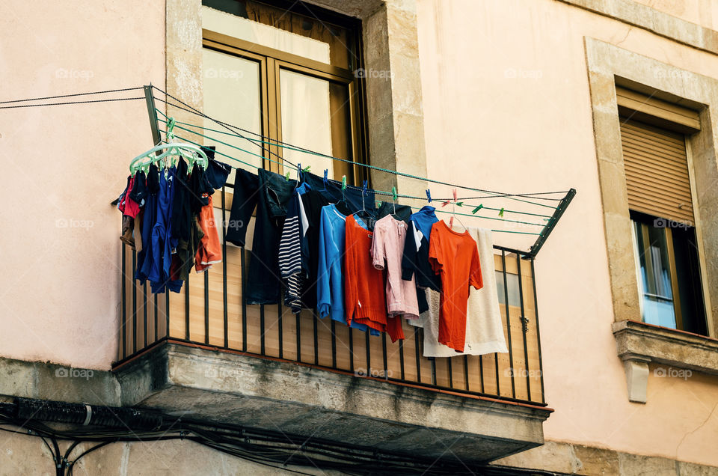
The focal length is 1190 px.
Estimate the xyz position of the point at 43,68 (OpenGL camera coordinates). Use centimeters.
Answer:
(-217, 116, -814)

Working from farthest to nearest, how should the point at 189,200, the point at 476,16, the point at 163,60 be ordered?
the point at 476,16 → the point at 163,60 → the point at 189,200

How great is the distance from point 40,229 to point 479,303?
3.08 meters

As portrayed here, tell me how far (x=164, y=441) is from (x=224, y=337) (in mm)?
819

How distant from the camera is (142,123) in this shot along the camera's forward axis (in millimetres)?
8383

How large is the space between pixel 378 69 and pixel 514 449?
11.1ft

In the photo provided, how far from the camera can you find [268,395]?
7.40m

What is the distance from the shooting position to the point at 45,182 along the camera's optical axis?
788 centimetres

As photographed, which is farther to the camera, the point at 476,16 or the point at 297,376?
the point at 476,16

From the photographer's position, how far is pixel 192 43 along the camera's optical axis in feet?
28.9

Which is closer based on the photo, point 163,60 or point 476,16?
point 163,60

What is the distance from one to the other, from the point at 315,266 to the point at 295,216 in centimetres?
36

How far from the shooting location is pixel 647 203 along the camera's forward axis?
431 inches

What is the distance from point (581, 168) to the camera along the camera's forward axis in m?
10.4

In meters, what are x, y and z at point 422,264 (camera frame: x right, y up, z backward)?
(0.43, -0.18, -8.08)

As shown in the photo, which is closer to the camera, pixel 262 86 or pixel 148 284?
pixel 148 284

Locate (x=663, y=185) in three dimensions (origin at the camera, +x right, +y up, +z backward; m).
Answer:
(2.86, 0.50, -11.15)

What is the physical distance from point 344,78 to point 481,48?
125cm

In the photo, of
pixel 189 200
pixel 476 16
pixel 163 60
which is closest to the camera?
pixel 189 200

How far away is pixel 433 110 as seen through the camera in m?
9.87

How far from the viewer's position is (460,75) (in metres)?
10.2

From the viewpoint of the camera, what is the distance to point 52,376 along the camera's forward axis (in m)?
7.41

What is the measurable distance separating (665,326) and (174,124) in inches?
196
